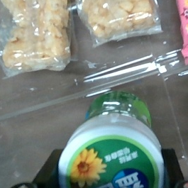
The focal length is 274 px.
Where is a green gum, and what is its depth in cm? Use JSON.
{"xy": [116, 104], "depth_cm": 18.6}
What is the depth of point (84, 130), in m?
0.135
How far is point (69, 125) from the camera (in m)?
0.309
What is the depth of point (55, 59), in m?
0.244
